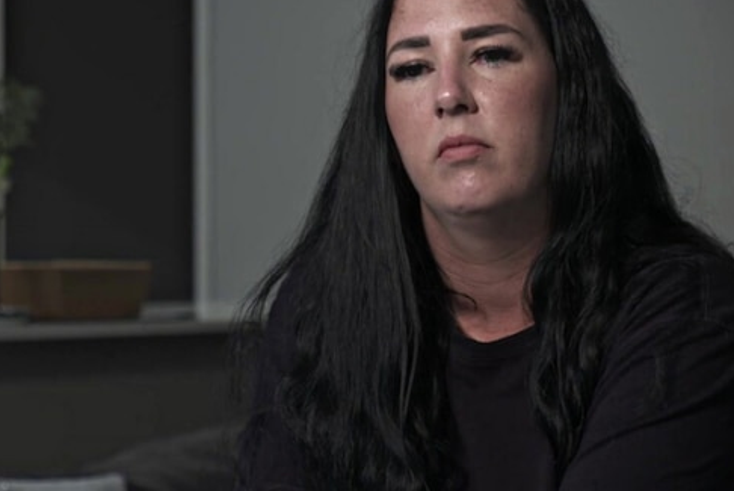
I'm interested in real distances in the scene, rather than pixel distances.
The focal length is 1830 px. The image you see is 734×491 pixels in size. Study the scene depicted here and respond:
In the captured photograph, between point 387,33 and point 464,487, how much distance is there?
414 mm

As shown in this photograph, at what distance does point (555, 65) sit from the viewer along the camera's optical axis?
5.38 ft

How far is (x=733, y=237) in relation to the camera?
5461 millimetres

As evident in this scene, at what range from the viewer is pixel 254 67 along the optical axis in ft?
23.1

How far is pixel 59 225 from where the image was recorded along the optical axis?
766 centimetres

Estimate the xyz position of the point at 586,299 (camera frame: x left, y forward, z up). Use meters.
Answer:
(-0.19, 1.58, -0.05)

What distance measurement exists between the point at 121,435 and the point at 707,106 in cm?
257

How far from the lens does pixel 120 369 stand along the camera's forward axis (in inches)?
148

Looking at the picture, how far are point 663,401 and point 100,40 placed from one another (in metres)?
6.28

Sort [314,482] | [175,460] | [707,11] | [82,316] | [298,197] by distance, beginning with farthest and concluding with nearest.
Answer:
[298,197] → [707,11] → [82,316] → [175,460] → [314,482]

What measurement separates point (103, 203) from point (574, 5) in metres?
6.13

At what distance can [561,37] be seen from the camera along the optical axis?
5.37ft

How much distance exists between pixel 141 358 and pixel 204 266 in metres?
3.35

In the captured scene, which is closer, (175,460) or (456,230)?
(456,230)

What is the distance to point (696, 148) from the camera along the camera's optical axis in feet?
18.5

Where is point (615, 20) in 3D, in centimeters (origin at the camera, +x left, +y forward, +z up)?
(-79, 586, 72)

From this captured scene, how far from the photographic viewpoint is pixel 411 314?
160 centimetres

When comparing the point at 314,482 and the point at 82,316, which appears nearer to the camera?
the point at 314,482

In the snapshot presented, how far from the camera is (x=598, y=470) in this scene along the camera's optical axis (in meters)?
1.50

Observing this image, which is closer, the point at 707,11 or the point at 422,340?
the point at 422,340

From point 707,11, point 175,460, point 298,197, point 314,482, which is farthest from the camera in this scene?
point 298,197

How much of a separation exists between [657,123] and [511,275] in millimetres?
4217

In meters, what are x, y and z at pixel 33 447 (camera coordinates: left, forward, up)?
(0.65, 3.58, -0.40)
